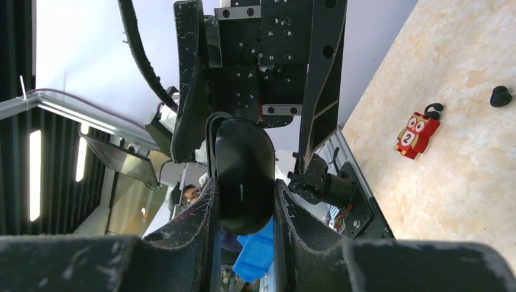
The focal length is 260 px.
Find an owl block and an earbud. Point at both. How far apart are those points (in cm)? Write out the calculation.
Owl block: at (414, 135), depth ≈ 41.4 cm
Earbud: at (500, 100), depth ≈ 30.7 cm
Difference across the image ≈ 5.2 cm
Depth difference = 41.4 - 30.7 = 10.7 cm
Distance = √(difference across the image² + depth difference²) = √(5.2² + 10.7²) = 11.9 cm
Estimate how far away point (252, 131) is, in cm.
12.5
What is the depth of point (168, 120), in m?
0.441
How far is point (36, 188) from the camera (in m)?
2.799
